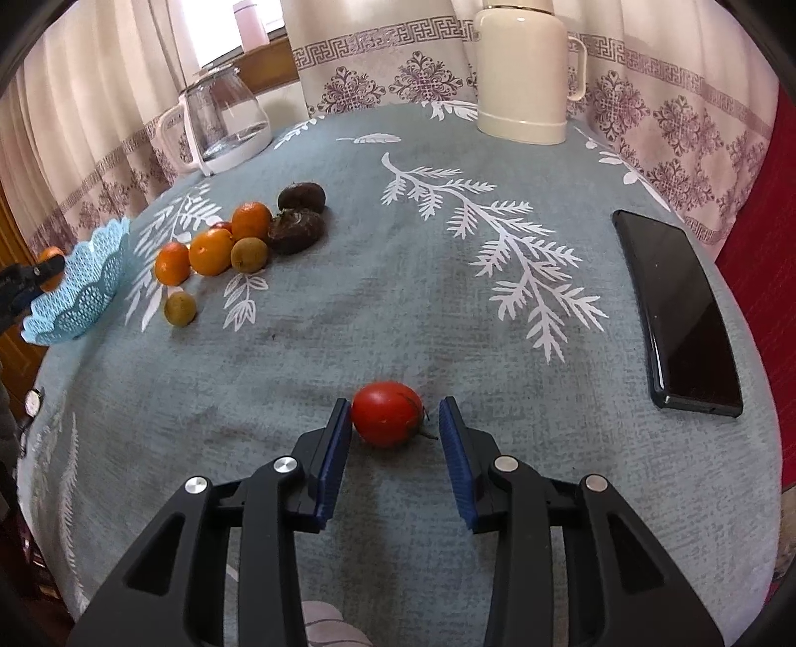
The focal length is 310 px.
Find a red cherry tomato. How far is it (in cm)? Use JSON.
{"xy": [385, 409], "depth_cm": 10.8}
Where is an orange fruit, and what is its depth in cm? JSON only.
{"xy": [211, 248], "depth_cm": 20.2}
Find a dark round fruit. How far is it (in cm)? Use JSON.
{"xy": [308, 194], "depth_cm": 22.2}
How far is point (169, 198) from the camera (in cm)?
39.8
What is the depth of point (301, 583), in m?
0.08
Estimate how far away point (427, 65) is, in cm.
42.0
